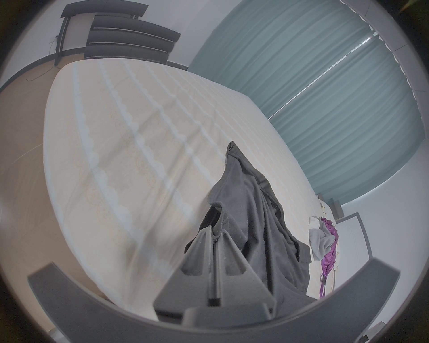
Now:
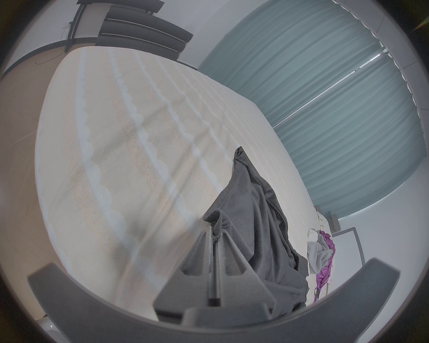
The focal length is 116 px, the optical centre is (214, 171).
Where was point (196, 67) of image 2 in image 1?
[187, 65]
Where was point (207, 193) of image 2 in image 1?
[201, 186]
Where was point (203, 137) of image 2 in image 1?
[195, 135]
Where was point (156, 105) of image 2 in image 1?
[149, 111]
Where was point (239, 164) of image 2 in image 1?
[231, 158]
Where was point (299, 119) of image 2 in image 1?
[294, 108]
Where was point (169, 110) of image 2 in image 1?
[162, 114]
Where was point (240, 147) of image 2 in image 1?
[232, 142]
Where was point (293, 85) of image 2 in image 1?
[285, 74]
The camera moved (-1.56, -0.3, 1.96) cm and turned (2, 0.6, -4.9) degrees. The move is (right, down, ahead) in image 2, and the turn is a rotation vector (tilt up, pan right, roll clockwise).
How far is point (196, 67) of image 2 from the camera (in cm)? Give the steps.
In image 1: (187, 65)
Lens distortion: too large to triangulate
Estimated depth ≈ 160.0 cm
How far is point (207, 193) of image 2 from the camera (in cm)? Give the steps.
In image 1: (201, 186)
Lens distortion: small
With the camera's turn undone = (201, 186) rotated by (-2, -0.6, 4.9) degrees = (198, 189)
Shift in x = 198 - 207 = -9 px, too small to triangulate
Estimated depth ≈ 17.7 cm
